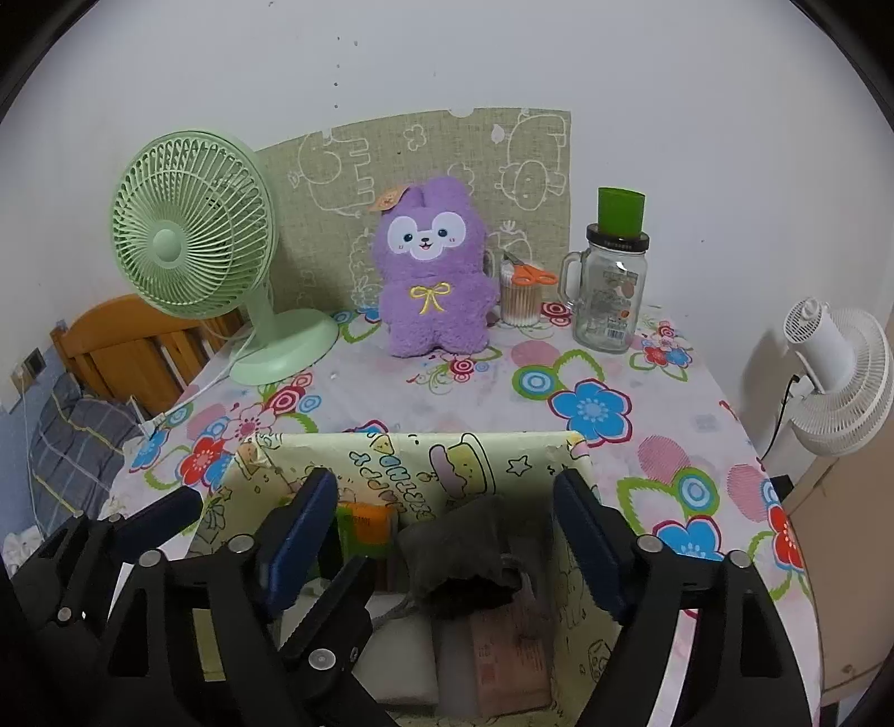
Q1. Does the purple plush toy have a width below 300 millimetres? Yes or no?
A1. yes

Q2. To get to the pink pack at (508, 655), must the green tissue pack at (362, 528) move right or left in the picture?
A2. right

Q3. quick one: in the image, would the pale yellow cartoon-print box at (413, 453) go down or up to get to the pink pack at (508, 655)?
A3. down

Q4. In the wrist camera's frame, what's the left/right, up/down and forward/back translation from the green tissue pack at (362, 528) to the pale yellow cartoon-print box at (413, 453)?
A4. 30 millimetres to the right, 44 millimetres up, 1 millimetre back

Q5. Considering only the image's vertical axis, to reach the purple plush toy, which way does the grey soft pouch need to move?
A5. up

